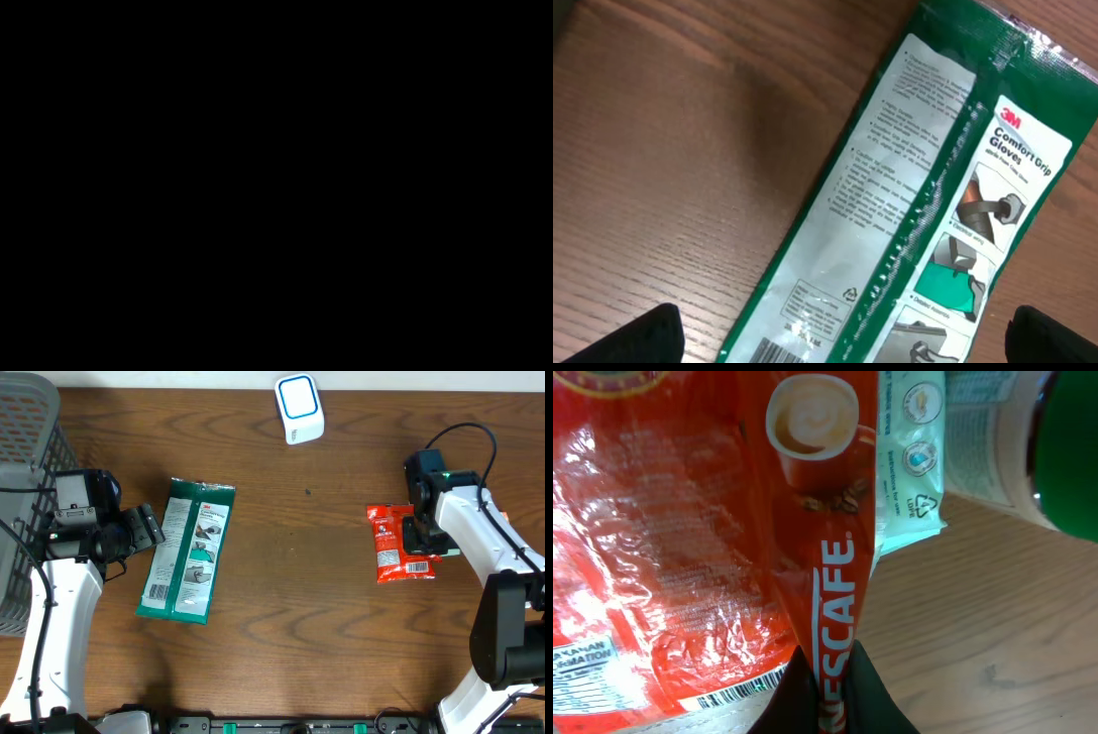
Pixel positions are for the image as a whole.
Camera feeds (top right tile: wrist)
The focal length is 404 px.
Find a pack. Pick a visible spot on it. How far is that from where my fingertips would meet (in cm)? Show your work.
Where the fingertips would meet: at (838, 327), depth ≈ 9.5 cm
Pack: at (939, 210), depth ≈ 23.4 cm
Forward = object depth − fingertip depth = 23.4 − 9.5 = 13.9 cm
Right of the fingertips ≈ 5.8 cm
Down from the fingertips ≈ -2.0 cm
Distance = √(forward² + right² + down²) = √(13.9² + 5.8² + (-2.0)²) = 15.2 cm
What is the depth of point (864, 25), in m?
0.245
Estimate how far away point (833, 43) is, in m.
0.241
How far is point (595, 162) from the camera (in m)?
0.217
